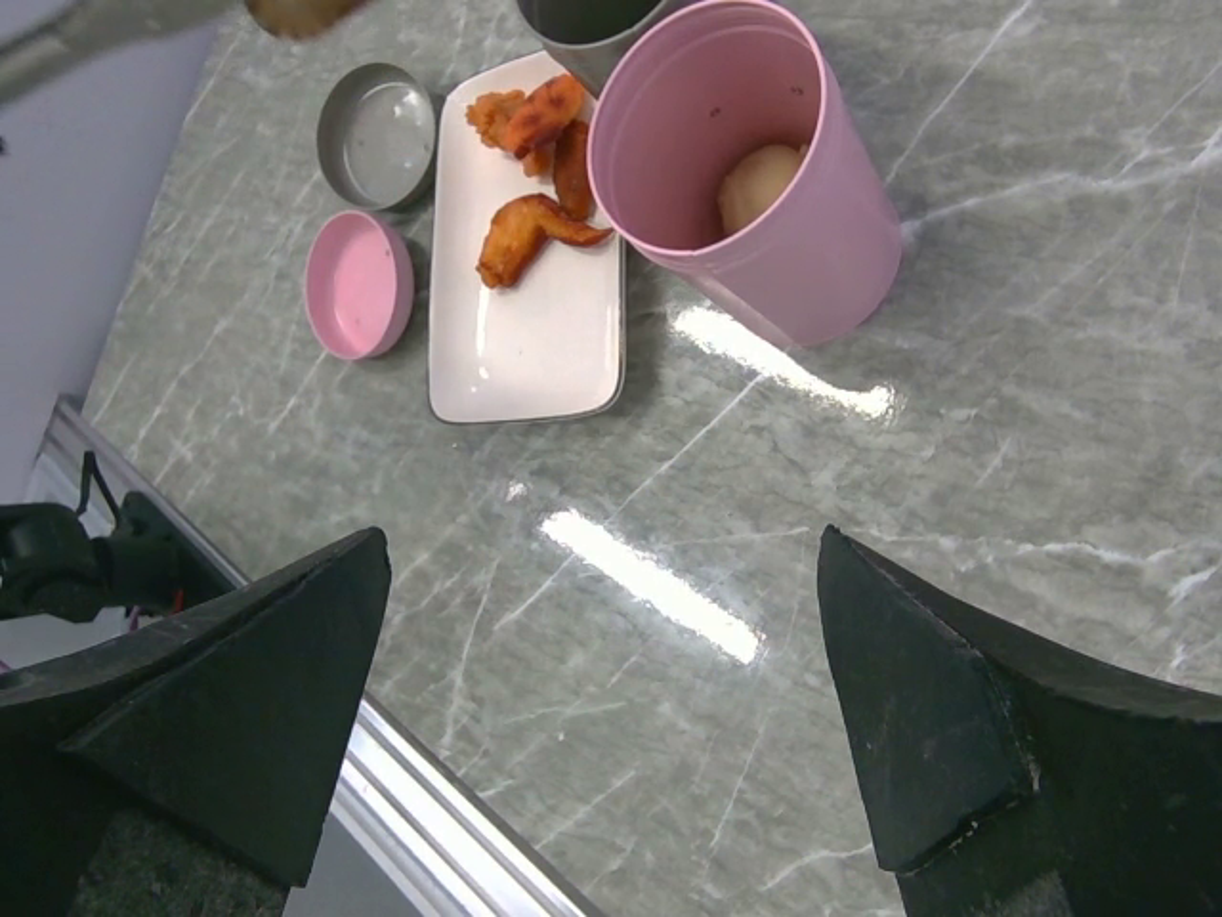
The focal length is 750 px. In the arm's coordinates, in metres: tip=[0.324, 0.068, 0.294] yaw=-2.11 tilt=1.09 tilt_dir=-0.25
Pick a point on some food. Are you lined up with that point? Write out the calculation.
Food: pixel (757, 182)
Going straight down, the gripper lands at: (883, 554)
Offset right in the picture ≈ -0.048 m
Offset up in the picture ≈ 0.199 m
Picture right, in the arm's axes = (cos(yaw), sin(yaw)) = (cos(-2.11), sin(-2.11)) = (-0.513, -0.858)
Picture up, in the arm's axes = (-sin(yaw), cos(yaw)) = (0.858, -0.513)
Move = offset right × picture right + offset up × picture up = -0.048 × (-0.513, -0.858) + 0.199 × (0.858, -0.513) = (0.195, -0.061) m
Target = tip + move = (0.324, 0.068) + (0.195, -0.061) = (0.519, 0.007) m
Distance to move = √(0.195² + (-0.061)²) = 0.204 m
Lined up (within 0.02 m)? 0.204 ≥ 0.02, so no
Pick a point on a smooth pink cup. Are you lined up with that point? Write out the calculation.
Smooth pink cup: pixel (732, 77)
Going straight down, the gripper lands at: (883, 554)
Offset right in the picture ≈ -0.036 m
Offset up in the picture ≈ 0.218 m
Picture right, in the arm's axes = (cos(yaw), sin(yaw)) = (cos(-2.11), sin(-2.11)) = (-0.513, -0.858)
Picture up, in the arm's axes = (-sin(yaw), cos(yaw)) = (0.858, -0.513)
Move = offset right × picture right + offset up × picture up = -0.036 × (-0.513, -0.858) + 0.218 × (0.858, -0.513) = (0.206, -0.081) m
Target = tip + move = (0.324, 0.068) + (0.206, -0.081) = (0.530, -0.013) m
Distance to move = √(0.206² + (-0.081)²) = 0.221 m
Lined up (within 0.02 m)? 0.221 ≥ 0.02, so no
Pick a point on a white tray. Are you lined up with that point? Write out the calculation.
White tray: pixel (531, 352)
Going straight down, the gripper lands at: (883, 554)
Offset right in the picture ≈ -0.220 m
Offset up in the picture ≈ 0.135 m
Picture right, in the arm's axes = (cos(yaw), sin(yaw)) = (cos(-2.11), sin(-2.11)) = (-0.513, -0.858)
Picture up, in the arm's axes = (-sin(yaw), cos(yaw)) = (0.858, -0.513)
Move = offset right × picture right + offset up × picture up = -0.220 × (-0.513, -0.858) + 0.135 × (0.858, -0.513) = (0.229, 0.120) m
Target = tip + move = (0.324, 0.068) + (0.229, 0.120) = (0.553, 0.188) m
Distance to move = √(0.229² + 0.120²) = 0.259 m
Lined up (within 0.02 m)? 0.259 ≥ 0.02, so no
